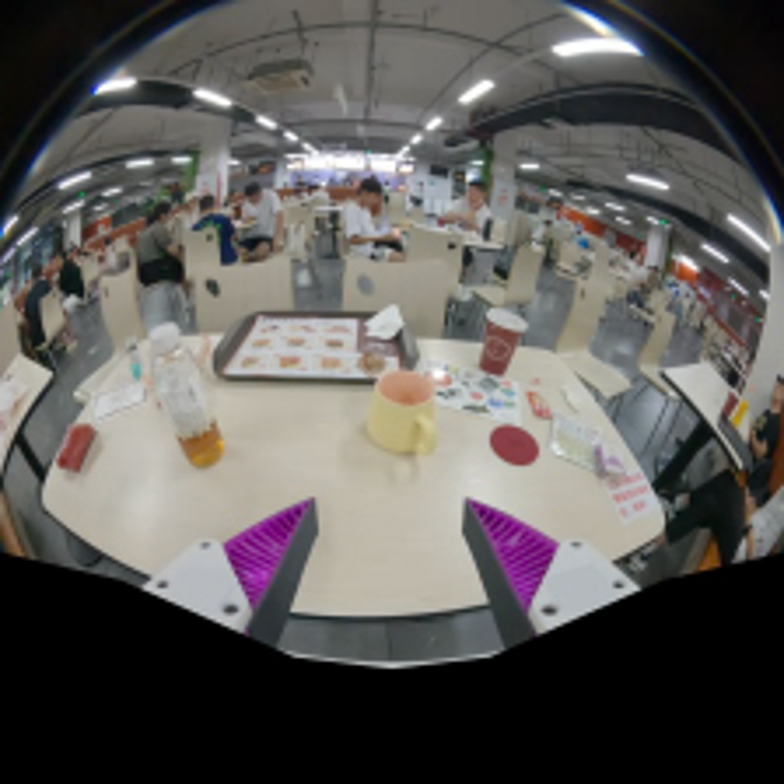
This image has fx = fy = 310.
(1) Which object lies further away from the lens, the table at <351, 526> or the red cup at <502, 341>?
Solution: the red cup
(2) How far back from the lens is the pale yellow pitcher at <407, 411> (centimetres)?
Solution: 40.1 cm
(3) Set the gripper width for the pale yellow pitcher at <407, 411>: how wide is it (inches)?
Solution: 3.5 in
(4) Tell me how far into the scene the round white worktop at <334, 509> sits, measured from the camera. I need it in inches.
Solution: 14.3 in
